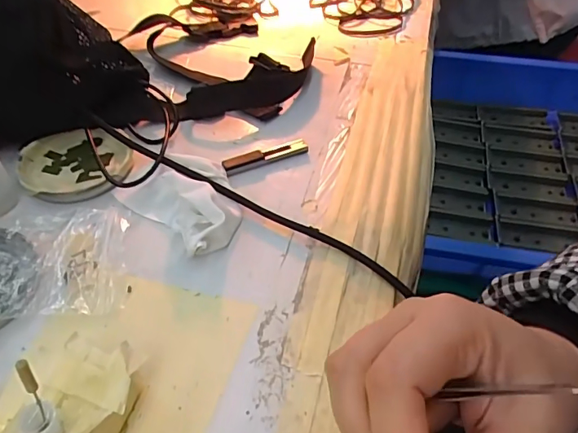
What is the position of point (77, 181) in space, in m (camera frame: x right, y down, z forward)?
(-0.154, -0.025, 0.348)

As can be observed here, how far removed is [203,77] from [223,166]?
13.6cm

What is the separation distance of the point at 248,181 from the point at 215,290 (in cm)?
9.5

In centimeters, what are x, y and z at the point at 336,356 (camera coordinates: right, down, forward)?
(1.8, 5.2, 17.6)

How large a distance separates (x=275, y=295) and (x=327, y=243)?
48 mm

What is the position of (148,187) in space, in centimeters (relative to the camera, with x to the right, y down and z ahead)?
(-9.9, -2.0, 33.8)

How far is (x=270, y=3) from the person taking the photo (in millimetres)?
535

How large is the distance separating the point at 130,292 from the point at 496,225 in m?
0.420

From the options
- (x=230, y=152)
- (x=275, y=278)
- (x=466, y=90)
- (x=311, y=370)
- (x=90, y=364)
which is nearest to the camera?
(x=90, y=364)

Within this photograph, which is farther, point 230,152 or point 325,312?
point 230,152

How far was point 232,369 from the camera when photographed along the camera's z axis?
0.257m

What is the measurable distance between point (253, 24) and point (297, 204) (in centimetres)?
26.6

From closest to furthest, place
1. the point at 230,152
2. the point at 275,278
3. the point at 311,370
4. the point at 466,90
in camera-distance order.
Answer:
the point at 311,370, the point at 275,278, the point at 230,152, the point at 466,90

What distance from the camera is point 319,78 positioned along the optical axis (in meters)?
0.458

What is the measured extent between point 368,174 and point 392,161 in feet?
0.078

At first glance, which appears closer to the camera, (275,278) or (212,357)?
(212,357)

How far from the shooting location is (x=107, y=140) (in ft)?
1.242

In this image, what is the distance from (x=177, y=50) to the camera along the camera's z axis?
19.20 inches

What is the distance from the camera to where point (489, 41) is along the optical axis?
997 millimetres

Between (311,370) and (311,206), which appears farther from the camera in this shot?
(311,206)

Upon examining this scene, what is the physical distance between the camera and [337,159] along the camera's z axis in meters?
0.364

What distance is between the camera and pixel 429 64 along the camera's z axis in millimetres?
477

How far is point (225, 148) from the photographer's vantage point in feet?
1.246
